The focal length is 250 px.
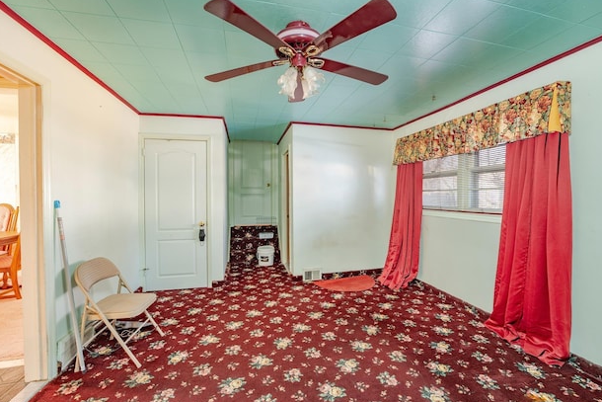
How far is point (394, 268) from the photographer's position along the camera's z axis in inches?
147

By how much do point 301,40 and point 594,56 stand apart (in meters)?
2.19

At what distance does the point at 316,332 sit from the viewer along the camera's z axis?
2387mm

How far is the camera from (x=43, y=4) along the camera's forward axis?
143 centimetres

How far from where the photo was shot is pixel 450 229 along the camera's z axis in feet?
10.1

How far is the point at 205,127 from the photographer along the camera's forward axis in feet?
11.5

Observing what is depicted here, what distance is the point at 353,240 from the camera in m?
4.02

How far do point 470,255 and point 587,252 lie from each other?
3.35 feet

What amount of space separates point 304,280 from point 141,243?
2.31 m

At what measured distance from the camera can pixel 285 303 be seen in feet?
9.92

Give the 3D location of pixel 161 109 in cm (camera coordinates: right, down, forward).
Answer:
(-178, -117, 319)

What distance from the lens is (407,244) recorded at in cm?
359

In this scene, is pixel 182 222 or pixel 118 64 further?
pixel 182 222

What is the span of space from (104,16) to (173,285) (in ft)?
9.99

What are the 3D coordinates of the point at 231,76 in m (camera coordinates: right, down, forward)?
(-0.43, -0.77, 1.53)

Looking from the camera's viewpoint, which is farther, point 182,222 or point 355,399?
point 182,222

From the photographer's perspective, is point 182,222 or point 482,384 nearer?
point 482,384

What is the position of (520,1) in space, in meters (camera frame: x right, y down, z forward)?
(1.22, -1.11, 1.36)

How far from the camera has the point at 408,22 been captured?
5.04 ft

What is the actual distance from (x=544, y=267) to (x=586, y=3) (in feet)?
5.96

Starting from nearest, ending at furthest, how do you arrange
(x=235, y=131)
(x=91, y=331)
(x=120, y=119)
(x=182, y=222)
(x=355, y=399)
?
(x=355, y=399), (x=91, y=331), (x=120, y=119), (x=182, y=222), (x=235, y=131)

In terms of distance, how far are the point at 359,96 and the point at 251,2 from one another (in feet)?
5.40

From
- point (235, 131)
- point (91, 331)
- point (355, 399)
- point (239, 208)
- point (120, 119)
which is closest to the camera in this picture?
point (355, 399)
